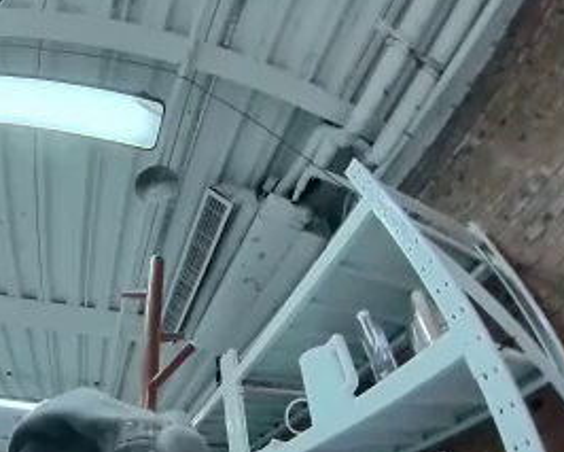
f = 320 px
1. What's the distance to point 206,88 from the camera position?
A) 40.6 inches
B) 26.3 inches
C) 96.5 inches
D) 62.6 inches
D
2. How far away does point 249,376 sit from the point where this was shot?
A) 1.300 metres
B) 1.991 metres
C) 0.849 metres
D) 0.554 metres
A
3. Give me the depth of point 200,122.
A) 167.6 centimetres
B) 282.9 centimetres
A
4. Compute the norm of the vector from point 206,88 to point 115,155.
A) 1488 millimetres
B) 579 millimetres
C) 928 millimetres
B
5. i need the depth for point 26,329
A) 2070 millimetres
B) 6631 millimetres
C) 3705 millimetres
A
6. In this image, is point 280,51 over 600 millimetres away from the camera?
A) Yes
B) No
A
